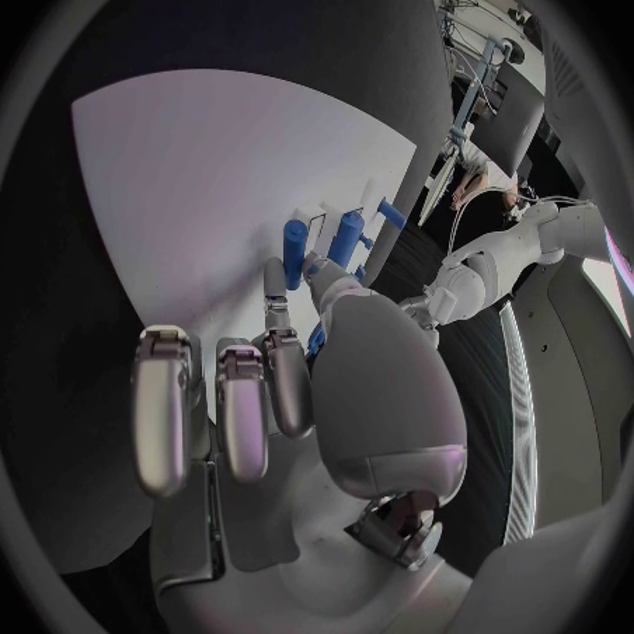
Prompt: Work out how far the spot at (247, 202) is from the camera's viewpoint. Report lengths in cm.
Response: 9.3 centimetres.

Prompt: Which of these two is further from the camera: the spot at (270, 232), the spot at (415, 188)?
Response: The spot at (415, 188).

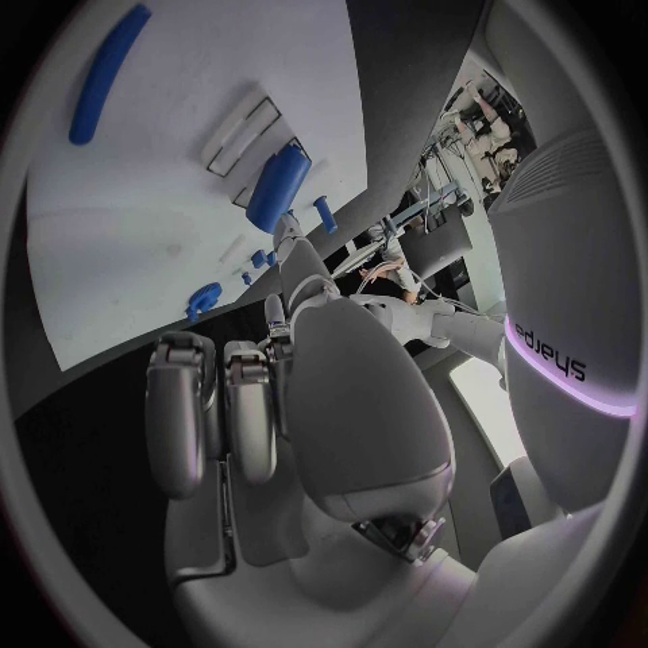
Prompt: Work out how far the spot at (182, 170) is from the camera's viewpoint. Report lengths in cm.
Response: 8.8 centimetres.

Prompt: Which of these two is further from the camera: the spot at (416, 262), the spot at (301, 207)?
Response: The spot at (416, 262).

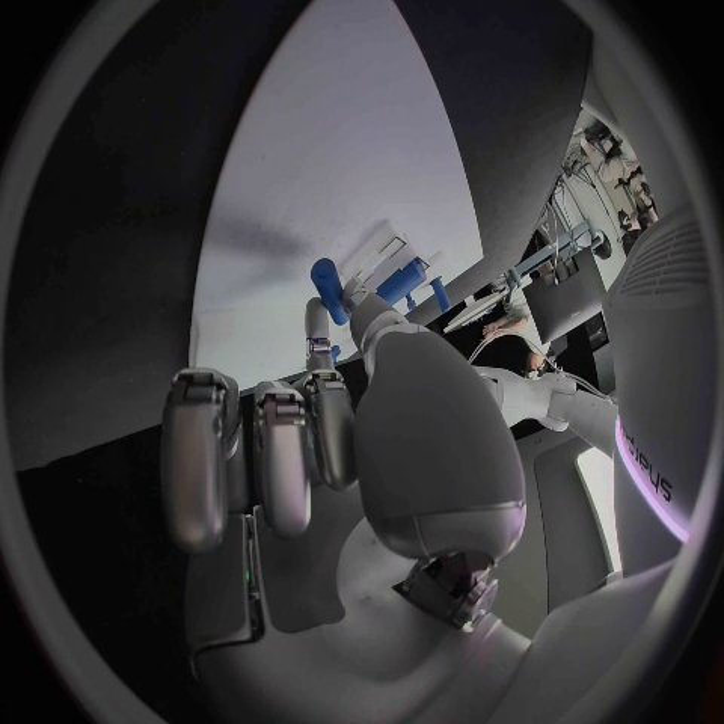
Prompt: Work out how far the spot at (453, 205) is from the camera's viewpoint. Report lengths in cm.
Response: 15.1 centimetres.

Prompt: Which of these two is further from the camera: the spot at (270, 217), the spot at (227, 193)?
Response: The spot at (270, 217).

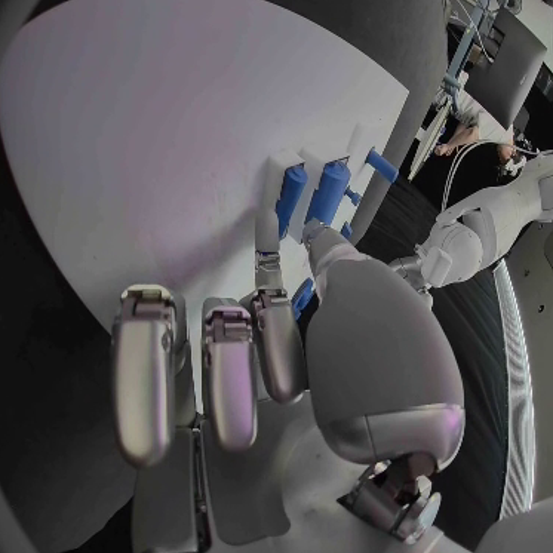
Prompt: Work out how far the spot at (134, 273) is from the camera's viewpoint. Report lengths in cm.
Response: 8.5 centimetres.

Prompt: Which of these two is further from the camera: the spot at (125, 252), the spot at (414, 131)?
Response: The spot at (414, 131).

